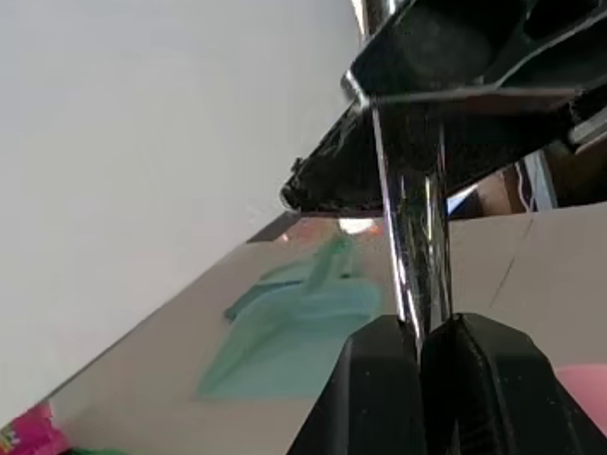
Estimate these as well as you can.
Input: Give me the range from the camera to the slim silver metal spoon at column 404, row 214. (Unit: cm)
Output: 9.8 cm
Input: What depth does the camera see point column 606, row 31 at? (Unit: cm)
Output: 9.2 cm
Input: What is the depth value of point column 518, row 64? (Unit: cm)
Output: 9.2 cm
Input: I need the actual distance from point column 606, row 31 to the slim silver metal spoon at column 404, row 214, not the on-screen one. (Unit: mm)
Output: 38 mm
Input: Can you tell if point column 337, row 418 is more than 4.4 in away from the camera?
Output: No
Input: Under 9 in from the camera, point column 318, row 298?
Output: No
